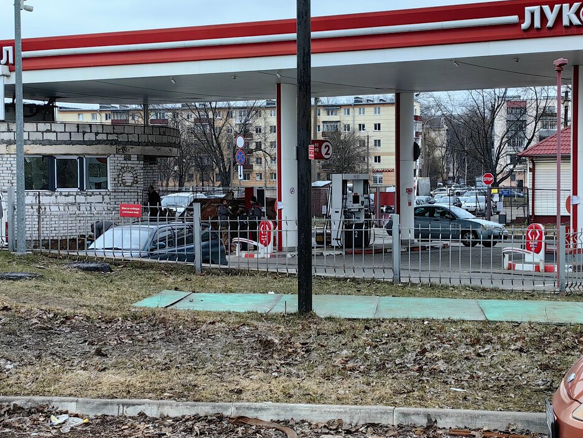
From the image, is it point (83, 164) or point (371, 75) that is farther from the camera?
point (83, 164)

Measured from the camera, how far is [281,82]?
20.3m

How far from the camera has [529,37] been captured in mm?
15840

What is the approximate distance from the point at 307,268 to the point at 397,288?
4.15 m

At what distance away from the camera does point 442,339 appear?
330 inches

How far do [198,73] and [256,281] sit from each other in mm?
7475

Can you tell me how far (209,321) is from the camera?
956cm

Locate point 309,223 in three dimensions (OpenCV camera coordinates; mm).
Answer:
(247, 68, 9344)

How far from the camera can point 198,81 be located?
20.4 metres

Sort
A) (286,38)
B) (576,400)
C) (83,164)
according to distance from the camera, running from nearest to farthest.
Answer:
(576,400) < (286,38) < (83,164)

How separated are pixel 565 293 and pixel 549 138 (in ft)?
86.0

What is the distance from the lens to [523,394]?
6377 mm

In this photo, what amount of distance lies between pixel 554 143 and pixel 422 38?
75.0ft

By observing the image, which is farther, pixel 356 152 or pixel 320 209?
pixel 356 152

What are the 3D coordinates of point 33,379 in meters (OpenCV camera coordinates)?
(-2.59, 1.61, 6.88)

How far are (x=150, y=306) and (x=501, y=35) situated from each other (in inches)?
414

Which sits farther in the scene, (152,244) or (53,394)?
(152,244)

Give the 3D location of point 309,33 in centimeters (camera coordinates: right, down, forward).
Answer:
(25, -255, 935)

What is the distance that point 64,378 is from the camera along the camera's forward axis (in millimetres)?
6883

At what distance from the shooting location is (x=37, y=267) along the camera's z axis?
14.5m

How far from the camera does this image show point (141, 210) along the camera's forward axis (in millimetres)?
15349

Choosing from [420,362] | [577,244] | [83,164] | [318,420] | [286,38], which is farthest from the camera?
[83,164]

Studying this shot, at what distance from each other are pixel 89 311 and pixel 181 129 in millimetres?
54372
